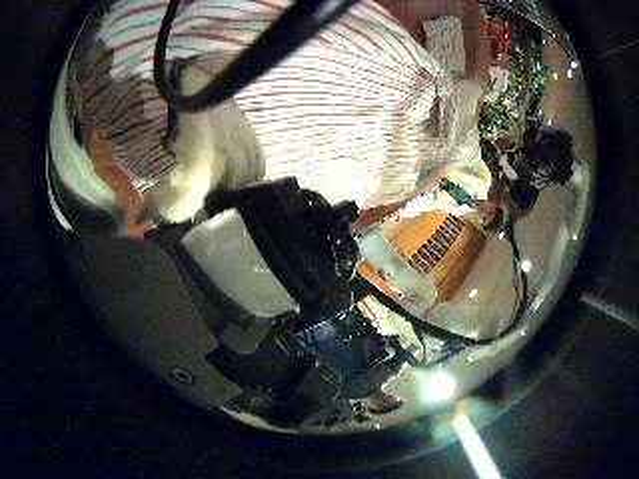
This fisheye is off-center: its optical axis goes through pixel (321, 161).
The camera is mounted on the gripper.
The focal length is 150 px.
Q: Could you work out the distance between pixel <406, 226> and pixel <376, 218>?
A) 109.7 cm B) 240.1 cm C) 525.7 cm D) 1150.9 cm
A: C
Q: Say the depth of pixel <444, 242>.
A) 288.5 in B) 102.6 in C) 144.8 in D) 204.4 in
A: C
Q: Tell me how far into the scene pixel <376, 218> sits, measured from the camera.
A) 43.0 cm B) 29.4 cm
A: B
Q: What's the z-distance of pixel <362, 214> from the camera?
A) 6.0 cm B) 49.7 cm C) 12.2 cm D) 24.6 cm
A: D
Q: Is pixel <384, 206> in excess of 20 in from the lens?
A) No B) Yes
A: A
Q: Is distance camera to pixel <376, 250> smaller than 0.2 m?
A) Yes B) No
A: B
